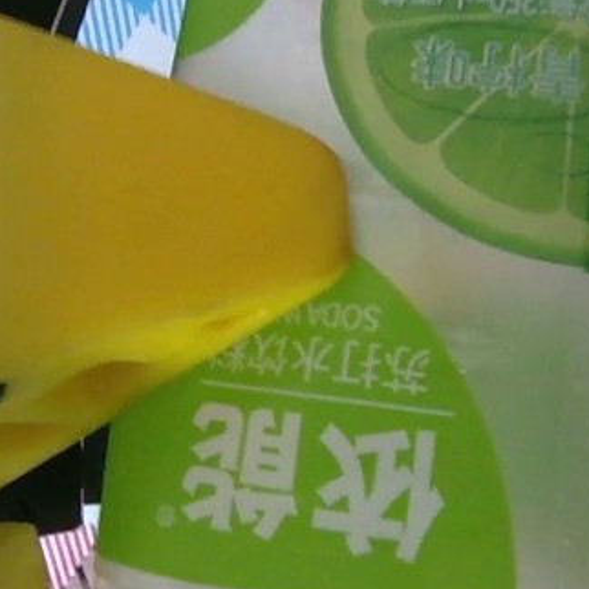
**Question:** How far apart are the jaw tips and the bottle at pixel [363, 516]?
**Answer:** 26 millimetres.

